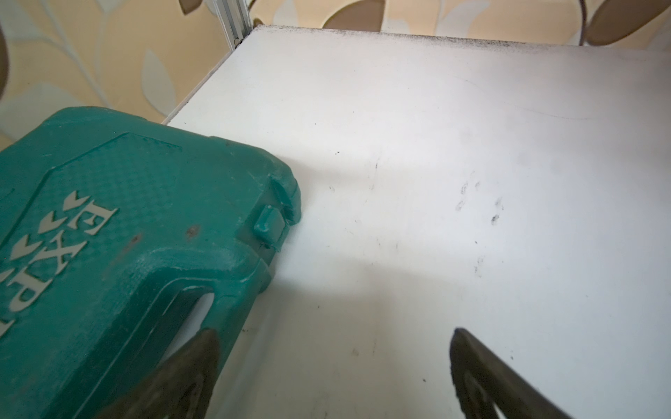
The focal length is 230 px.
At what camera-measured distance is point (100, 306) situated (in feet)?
0.329

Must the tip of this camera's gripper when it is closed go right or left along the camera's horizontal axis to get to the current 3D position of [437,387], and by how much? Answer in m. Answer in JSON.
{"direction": "right", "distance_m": 0.053}

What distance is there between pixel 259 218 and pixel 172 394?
76 mm

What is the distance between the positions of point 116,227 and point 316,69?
26.3 cm

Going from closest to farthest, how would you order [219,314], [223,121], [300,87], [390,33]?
1. [219,314]
2. [223,121]
3. [300,87]
4. [390,33]

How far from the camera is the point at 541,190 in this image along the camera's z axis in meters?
0.182

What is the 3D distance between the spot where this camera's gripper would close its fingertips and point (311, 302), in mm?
54

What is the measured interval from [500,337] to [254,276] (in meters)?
0.140

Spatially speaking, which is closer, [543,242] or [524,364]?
[524,364]

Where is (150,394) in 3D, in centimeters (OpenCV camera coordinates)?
(-5.0, 4.7, 6.3)

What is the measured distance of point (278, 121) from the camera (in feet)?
0.796

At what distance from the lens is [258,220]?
12.8 centimetres

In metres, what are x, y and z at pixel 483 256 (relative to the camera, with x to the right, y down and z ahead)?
(0.099, 0.030, 0.157)

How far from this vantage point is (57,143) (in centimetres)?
15.5

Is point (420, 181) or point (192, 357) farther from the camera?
point (420, 181)

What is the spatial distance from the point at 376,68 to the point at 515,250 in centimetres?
24.0

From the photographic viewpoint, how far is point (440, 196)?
0.183m

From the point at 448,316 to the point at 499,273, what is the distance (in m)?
0.045

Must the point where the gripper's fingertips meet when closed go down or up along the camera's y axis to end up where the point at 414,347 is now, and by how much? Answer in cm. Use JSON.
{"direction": "down", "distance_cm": 2.3}

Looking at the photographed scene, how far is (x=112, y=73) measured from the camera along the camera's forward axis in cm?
25.2

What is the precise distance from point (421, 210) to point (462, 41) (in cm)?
27.6

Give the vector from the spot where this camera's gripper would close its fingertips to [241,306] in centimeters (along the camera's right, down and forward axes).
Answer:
(-4.6, -0.5, 2.0)

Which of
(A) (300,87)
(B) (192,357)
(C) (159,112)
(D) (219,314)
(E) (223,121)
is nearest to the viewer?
(B) (192,357)

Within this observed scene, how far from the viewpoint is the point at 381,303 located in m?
0.145

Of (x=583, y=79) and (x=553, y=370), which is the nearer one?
(x=553, y=370)

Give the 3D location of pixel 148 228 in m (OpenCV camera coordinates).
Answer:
(-0.095, 0.009, 0.118)

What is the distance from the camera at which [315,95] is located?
26.5 centimetres
